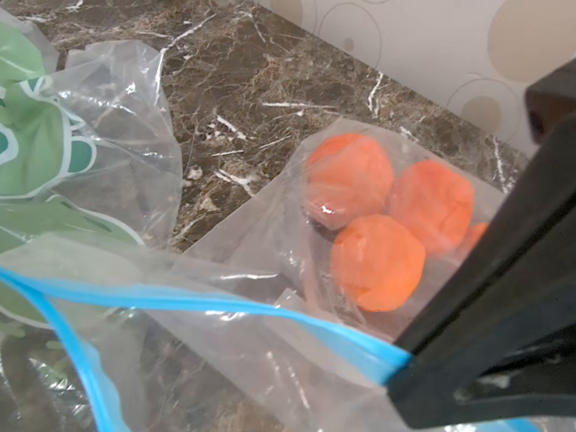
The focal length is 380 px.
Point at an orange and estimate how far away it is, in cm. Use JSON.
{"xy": [377, 257], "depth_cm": 27.8}
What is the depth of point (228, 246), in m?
0.295
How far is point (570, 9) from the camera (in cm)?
43.3
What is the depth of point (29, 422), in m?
0.188
